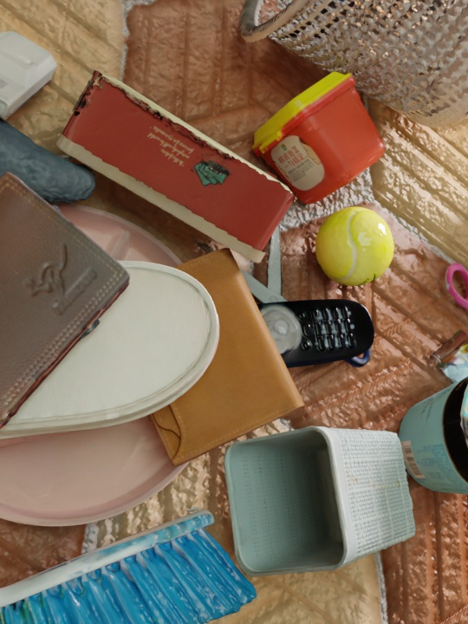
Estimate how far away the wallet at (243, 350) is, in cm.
56.5
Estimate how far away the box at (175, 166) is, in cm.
59.2
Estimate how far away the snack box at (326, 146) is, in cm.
66.0
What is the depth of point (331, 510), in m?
0.52
